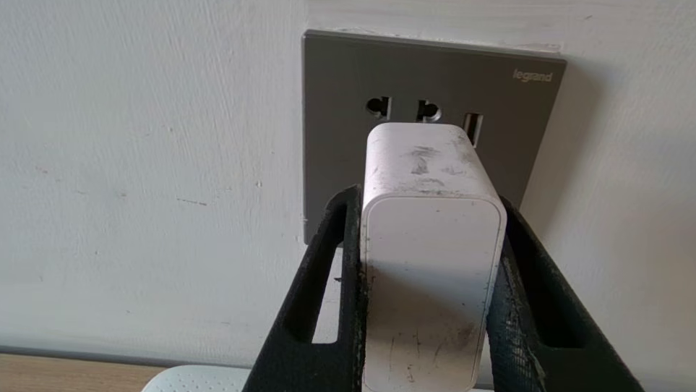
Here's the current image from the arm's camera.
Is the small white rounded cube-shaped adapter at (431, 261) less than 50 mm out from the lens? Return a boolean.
False
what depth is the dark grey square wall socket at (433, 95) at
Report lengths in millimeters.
163
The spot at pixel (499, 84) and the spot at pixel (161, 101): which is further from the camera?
spot at pixel (161, 101)
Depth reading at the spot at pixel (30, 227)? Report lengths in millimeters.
221
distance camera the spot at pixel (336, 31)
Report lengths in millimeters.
165
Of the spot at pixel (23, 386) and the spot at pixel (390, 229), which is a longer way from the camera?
spot at pixel (23, 386)
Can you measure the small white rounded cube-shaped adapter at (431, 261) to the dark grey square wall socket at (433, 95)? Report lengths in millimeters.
83
